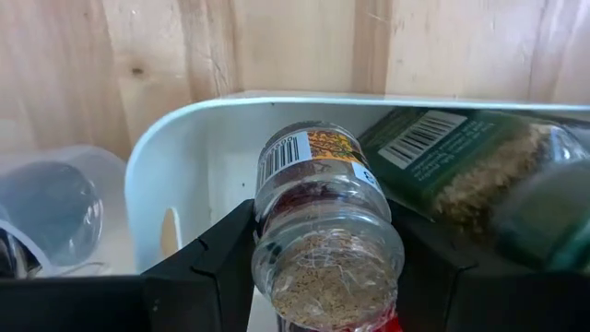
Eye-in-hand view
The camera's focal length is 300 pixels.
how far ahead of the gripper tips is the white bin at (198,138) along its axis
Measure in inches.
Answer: Around 2.0 inches forward.
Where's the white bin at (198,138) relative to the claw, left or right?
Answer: Pretty sure it's left.
